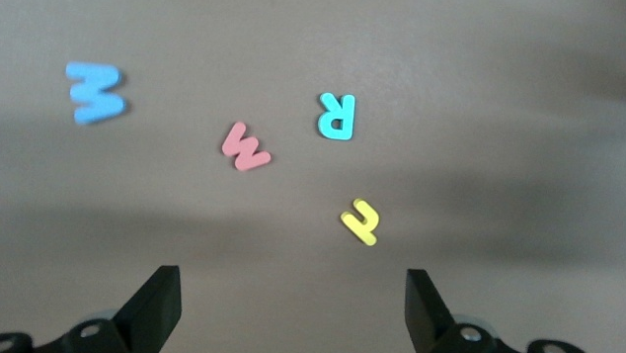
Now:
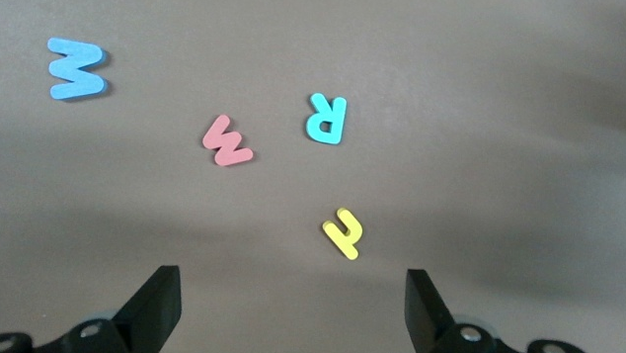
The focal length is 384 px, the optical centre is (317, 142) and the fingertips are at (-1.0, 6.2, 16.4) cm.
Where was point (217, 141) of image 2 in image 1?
[236, 148]
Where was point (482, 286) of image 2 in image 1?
[492, 259]
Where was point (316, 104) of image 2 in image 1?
[326, 103]
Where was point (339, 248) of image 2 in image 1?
[357, 236]
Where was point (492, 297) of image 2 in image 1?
[502, 268]
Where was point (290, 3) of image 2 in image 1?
[293, 6]
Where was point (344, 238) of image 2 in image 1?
[361, 227]
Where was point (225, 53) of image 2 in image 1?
[235, 62]
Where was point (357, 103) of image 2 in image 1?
[365, 98]
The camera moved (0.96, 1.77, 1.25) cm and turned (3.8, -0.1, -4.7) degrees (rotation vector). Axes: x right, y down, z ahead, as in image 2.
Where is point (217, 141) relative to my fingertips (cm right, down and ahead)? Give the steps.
Same point in image 1: (236, 148)
Lens distortion: small
Corrected for the turn = (236, 148) rotated by (-3.8, 0.1, 4.7) degrees = (235, 167)
Parallax in y = 167 − 141 = 26 px
Pixels from centre = 167 − 142 = 25 px
Depth = (focal length × move down − pixels from centre × move ahead) / parallax = (384 × 1.77 − 25 × 1.25) / 26 = (679.68 − 31.25) / 26 = 648.43 / 26 = 24.9 cm
Right of the camera = (x − centre x) × depth / focal length = (217 − 317) × 24.9 / 384 = -6.5 cm
Down from the camera = (y − centre y) × depth / focal length = (141 − 142) × 24.9 / 384 = -0.1 cm
From the fingertips = (right, down, depth) − fingertips = (-6.5, -0.1, 24.9) − (-1.0, 6.2, 16.4) = (-5.5, -6.3, 8.5) cm
If I closed now, would that point be between the fingertips? no
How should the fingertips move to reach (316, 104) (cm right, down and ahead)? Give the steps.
Same point in image 1: (326, 103)
Lens distortion: small
Corrected for the turn = (326, 103) rotated by (-3.8, 0.1, 4.7) degrees = (329, 129)
Parallax in y = 129 − 104 = 25 px
Pixels from centre = 129 − 142 = -13 px
Depth = (focal length × move down − pixels from centre × move ahead) / parallax = (384 × 1.77 − (-13) × 1.25) / 25 = (679.68 − (-16.25)) / 25 = 695.93 / 25 = 27.8 cm
Right of the camera = (x − centre x) × depth / focal length = (316 − 317) × 27.8 / 384 = -0.1 cm
Down from the camera = (y − centre y) × depth / focal length = (104 − 142) × 27.8 / 384 = -2.8 cm
From the fingertips = (right, down, depth) − fingertips = (-0.1, -2.8, 27.8) − (-1.0, 6.2, 16.4) = (0.9, -9.0, 11.4) cm
If I closed now, would that point be between the fingertips? no
